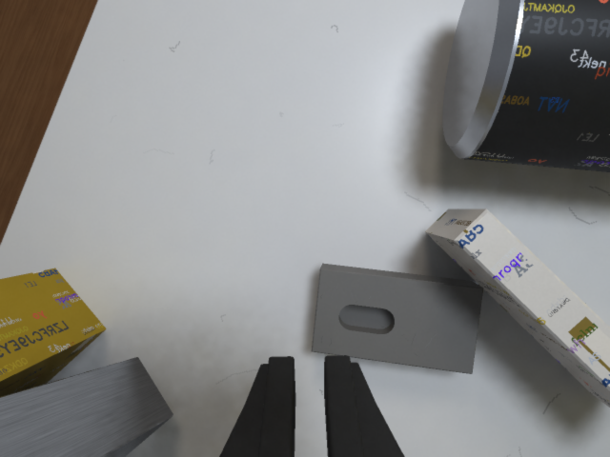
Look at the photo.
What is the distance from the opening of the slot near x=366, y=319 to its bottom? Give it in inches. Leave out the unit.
0.3
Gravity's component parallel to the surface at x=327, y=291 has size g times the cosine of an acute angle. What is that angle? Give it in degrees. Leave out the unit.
90
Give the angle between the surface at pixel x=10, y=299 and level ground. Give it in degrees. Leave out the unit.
90
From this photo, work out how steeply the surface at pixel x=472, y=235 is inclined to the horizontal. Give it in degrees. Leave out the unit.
1
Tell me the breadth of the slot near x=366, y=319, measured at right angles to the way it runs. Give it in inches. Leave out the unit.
0.4
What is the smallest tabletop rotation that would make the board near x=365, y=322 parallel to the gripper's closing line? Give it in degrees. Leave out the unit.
7
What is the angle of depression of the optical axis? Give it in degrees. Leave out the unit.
83
